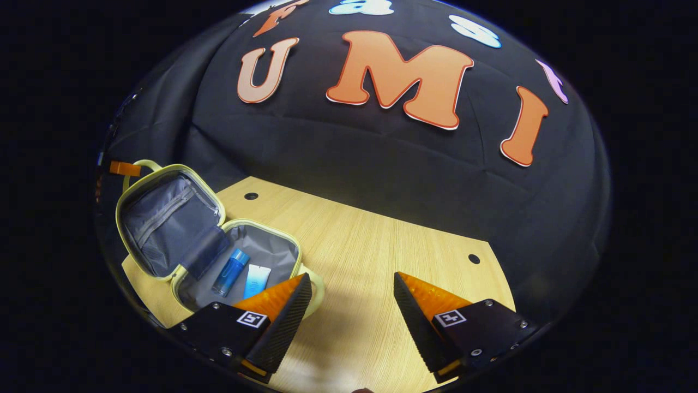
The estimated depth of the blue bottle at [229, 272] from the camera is 28.0 centimeters.
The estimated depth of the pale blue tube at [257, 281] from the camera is 29.1 centimeters.
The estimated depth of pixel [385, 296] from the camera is 34.7 centimeters.
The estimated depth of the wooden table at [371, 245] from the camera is 48.0 centimeters.
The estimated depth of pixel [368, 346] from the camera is 23.9 centimeters.
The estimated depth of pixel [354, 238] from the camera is 49.6 centimeters.
